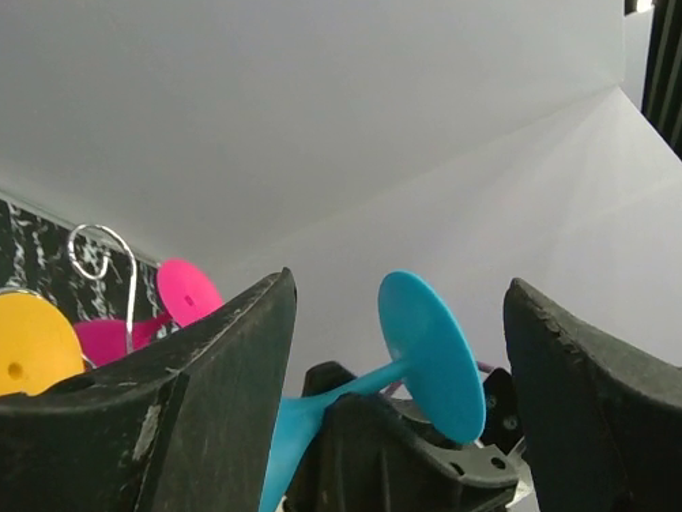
[INFO] range to the yellow disc from gripper tips (inches): 8.8
